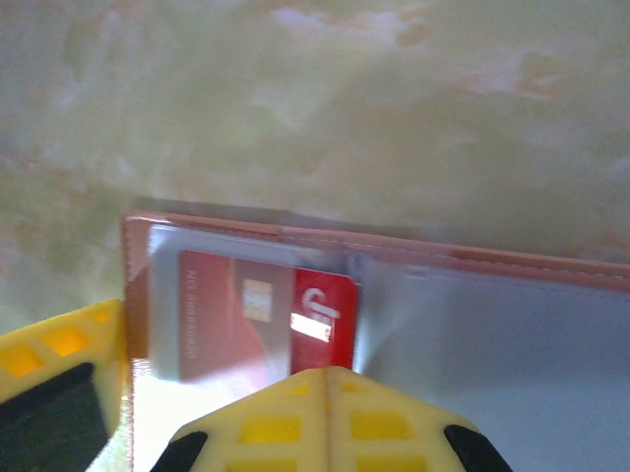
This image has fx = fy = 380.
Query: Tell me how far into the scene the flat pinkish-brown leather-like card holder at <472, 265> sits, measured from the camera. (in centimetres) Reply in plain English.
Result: As far as I can tell, the flat pinkish-brown leather-like card holder at <472, 265> is 9.0 centimeters from the camera.
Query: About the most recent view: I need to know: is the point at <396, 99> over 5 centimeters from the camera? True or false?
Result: True.
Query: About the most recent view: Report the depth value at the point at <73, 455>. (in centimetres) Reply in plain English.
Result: The distance between the lens and the point at <73, 455> is 10.5 centimeters.
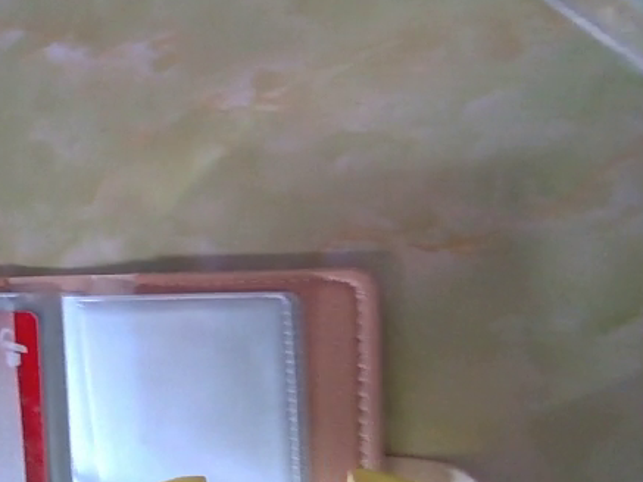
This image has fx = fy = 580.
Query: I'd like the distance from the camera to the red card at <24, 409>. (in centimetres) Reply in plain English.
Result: The depth of the red card at <24, 409> is 15.1 centimeters.
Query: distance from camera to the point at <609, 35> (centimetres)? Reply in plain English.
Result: Measured from the camera, the point at <609, 35> is 11.3 centimeters away.
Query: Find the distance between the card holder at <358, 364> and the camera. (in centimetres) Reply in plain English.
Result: In this image, the depth of the card holder at <358, 364> is roughly 12.6 centimeters.
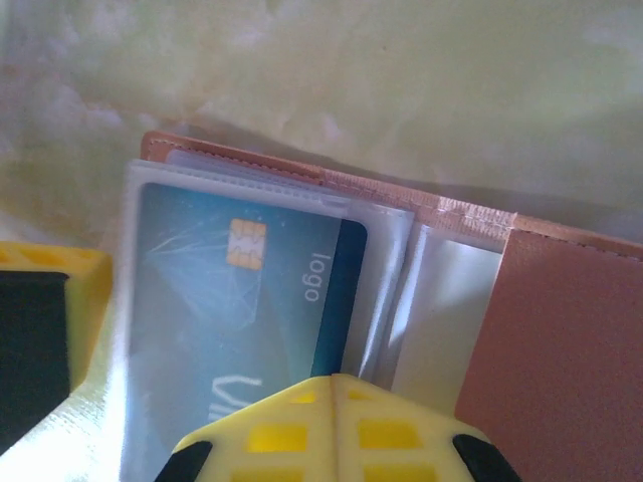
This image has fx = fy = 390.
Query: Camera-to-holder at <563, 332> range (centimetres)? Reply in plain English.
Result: The holder at <563, 332> has a depth from the camera of 7.6 centimeters.
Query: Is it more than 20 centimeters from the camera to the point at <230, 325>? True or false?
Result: False.
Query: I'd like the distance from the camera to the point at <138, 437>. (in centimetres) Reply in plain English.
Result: The scene depth at the point at <138, 437> is 10.9 centimeters.
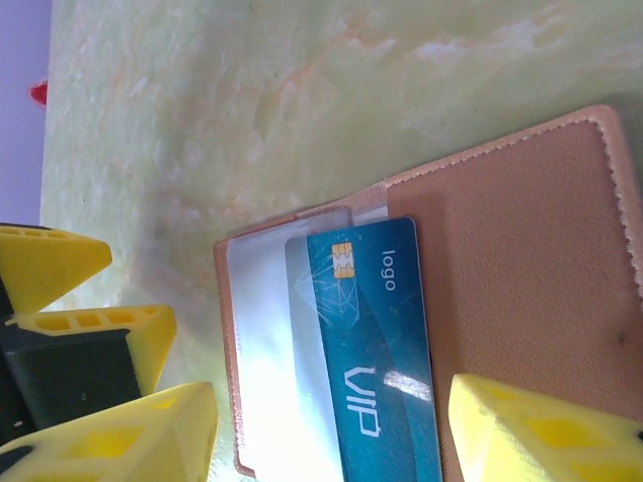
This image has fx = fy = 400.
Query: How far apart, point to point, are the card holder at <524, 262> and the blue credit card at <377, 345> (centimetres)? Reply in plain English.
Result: Measured point to point, the card holder at <524, 262> and the blue credit card at <377, 345> are 5.1 centimeters apart.
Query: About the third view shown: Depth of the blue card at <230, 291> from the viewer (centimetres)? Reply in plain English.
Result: From the lens, the blue card at <230, 291> is about 9.6 centimeters away.
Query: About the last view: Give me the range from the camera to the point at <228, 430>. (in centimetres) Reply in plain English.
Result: The point at <228, 430> sits 19.1 centimeters from the camera.
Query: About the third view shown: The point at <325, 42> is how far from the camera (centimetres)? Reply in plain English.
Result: Looking through the camera, the point at <325, 42> is about 9.5 centimeters away.
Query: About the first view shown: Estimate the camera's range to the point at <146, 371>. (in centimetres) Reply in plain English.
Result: The range from the camera to the point at <146, 371> is 13.2 centimeters.
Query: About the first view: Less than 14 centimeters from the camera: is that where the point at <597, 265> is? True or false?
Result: True.
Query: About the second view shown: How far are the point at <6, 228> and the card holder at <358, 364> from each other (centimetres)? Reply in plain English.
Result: Taking depth into account, the point at <6, 228> and the card holder at <358, 364> are 10.7 centimeters apart.
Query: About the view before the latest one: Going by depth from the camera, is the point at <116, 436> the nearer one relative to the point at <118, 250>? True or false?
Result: True.
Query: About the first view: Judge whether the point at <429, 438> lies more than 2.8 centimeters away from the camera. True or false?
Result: True.
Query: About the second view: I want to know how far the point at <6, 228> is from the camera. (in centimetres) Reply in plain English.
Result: Along the camera's viewing axis, the point at <6, 228> is 15.6 centimeters out.
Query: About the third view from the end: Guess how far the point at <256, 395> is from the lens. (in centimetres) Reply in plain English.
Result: Along the camera's viewing axis, the point at <256, 395> is 13.2 centimeters out.
